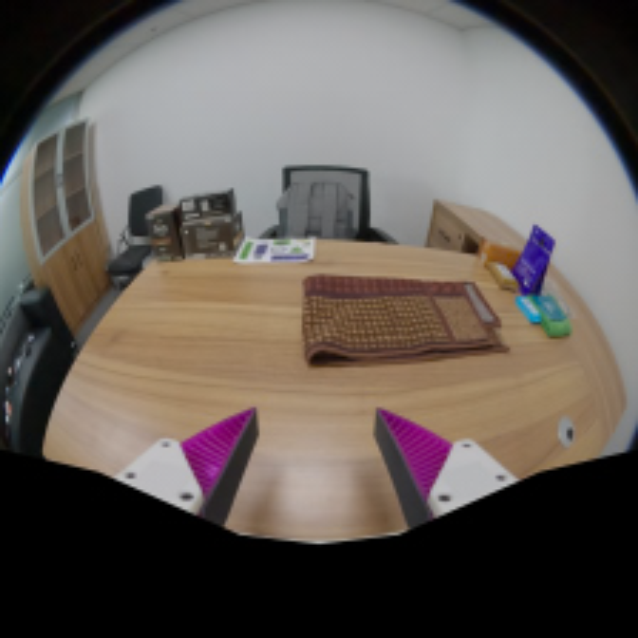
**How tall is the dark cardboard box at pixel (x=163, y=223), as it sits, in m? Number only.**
0.145

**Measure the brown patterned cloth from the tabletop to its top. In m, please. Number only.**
0.028

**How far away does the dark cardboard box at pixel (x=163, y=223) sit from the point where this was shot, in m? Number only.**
0.499

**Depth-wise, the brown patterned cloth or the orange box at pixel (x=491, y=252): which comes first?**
brown patterned cloth

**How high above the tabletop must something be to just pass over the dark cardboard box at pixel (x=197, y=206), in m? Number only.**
0.160

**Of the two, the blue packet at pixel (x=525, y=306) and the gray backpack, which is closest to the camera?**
blue packet

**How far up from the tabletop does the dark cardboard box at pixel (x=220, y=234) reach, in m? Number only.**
0.091

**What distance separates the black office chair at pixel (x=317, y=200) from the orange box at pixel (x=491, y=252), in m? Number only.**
0.707

